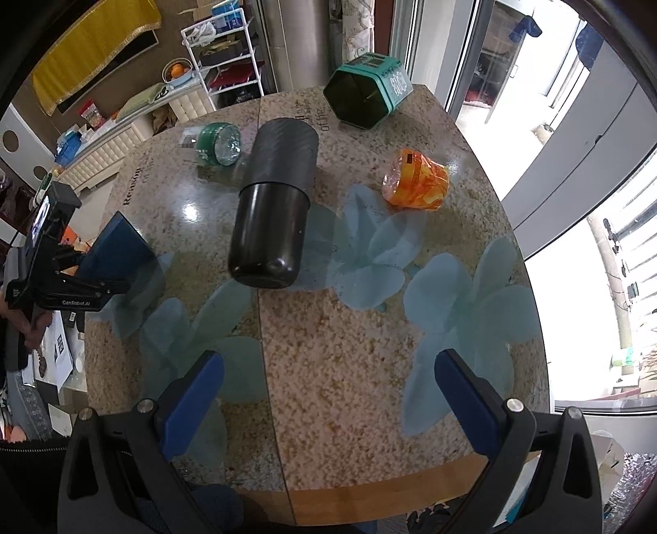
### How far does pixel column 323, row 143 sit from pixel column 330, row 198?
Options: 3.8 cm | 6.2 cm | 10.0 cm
10.0 cm

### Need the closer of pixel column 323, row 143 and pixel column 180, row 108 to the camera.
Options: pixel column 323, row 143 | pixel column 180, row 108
pixel column 323, row 143

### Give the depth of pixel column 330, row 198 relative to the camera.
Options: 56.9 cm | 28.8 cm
28.8 cm

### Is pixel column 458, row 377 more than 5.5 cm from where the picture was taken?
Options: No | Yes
Yes

